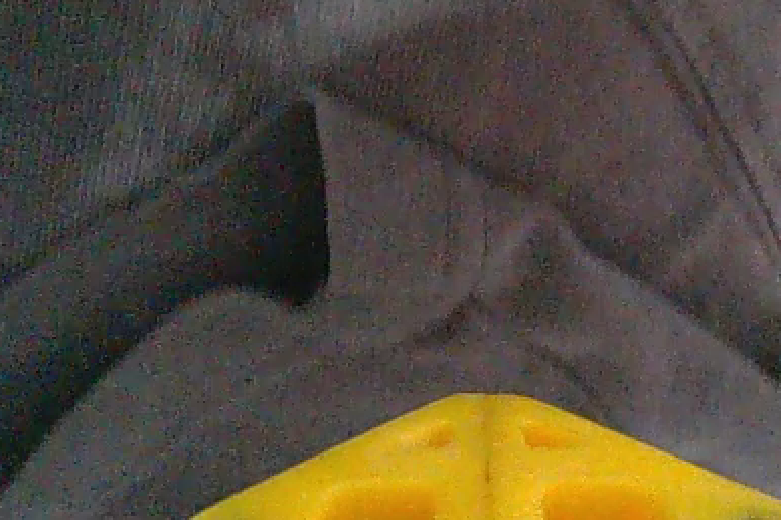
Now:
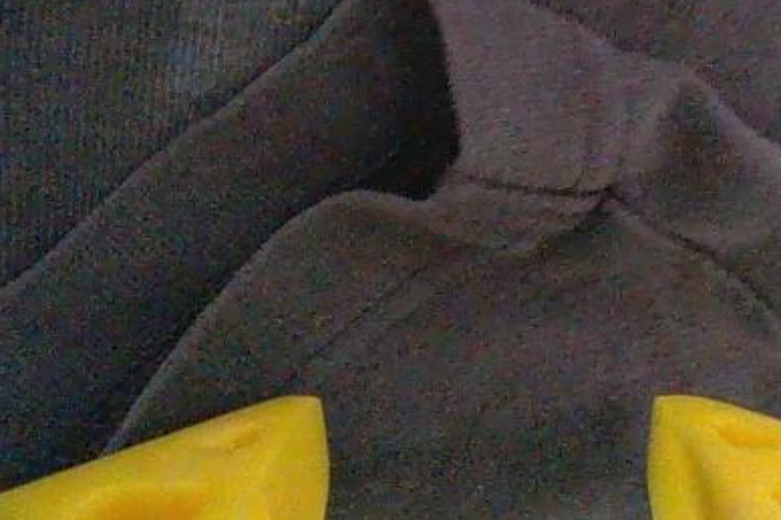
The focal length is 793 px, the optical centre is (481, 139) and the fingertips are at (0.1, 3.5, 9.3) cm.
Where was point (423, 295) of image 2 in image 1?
[292, 380]
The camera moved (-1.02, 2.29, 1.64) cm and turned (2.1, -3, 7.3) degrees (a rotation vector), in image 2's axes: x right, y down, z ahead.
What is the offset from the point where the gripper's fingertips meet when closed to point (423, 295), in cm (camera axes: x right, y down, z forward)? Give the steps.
Same point in image 1: (292, 380)
Lens distortion: small
With the camera's turn undone = (292, 380) rotated by (-2.1, 3, -7.3) degrees = (367, 429)
Parallax in y = 429 - 295 = 134 px
Pixels from centre = 429 - 139 = 290 px
Depth = (focal length × move down - pixels from centre × move ahead) / parallax = (793 × 2.29 - 290 × 1.64) / 134 = (1815.97 - 475.6) / 134 = 1340.37 / 134 = 10.0 cm
Right of the camera = (x - centre x) × depth / focal length = (423 - 481) × 10.0 / 793 = -0.7 cm
Down from the camera = (y - centre y) × depth / focal length = (295 - 139) × 10.0 / 793 = 2.0 cm
From the fingertips = (right, down, depth) - fingertips = (-0.7, 2.0, 10.0) - (0.1, 3.5, 9.3) = (-0.8, -1.5, 0.7) cm
Between the fingers? maybe
